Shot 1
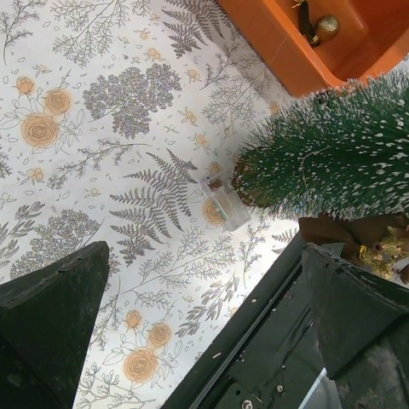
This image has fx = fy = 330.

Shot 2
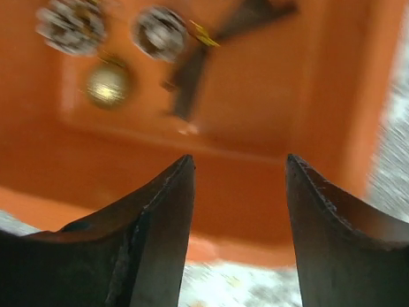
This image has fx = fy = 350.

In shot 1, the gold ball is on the right.
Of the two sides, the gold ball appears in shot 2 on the left.
